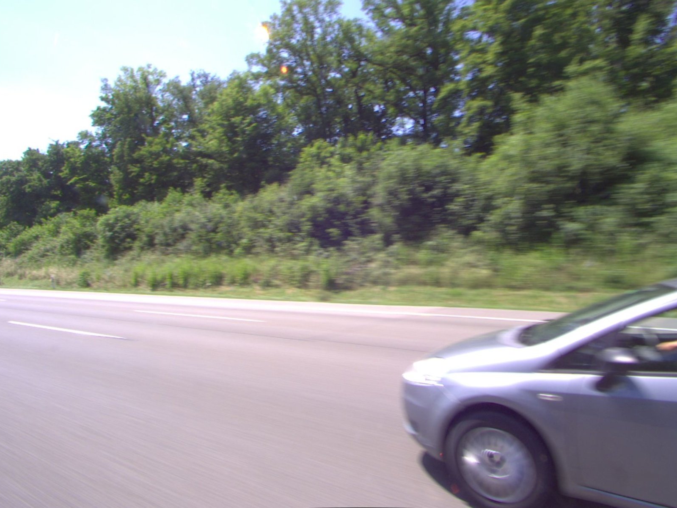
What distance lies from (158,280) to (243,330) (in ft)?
77.5

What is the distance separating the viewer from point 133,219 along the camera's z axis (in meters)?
39.7

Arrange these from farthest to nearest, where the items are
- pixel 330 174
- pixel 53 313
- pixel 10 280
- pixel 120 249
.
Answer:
pixel 10 280 → pixel 120 249 → pixel 330 174 → pixel 53 313

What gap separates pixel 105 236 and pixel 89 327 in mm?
31826

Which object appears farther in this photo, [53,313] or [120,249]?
[120,249]

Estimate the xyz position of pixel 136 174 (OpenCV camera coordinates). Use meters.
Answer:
(-24.47, -9.23, 51.76)

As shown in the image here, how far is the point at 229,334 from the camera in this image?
31.4 ft

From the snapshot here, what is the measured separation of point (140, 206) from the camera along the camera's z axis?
45069 mm

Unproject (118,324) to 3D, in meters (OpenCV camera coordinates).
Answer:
(-5.94, 1.82, 11.51)

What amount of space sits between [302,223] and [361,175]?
537 centimetres

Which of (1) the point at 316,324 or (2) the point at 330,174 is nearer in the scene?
(1) the point at 316,324

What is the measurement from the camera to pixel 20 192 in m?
60.3

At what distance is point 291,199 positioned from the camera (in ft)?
98.1

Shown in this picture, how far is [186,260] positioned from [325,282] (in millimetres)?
13301

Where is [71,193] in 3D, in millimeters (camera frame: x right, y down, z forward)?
(-38434, -8364, 61979)

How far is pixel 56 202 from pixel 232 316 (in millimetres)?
62410

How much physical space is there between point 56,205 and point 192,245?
37922mm

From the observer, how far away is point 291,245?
27.1 metres

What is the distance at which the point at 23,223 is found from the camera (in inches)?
2382

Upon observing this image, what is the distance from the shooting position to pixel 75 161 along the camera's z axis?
6112cm

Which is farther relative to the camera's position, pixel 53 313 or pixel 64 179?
pixel 64 179

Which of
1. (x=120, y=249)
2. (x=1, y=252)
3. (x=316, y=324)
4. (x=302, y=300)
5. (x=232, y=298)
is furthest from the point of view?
(x=1, y=252)

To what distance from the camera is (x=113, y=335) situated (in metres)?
9.53
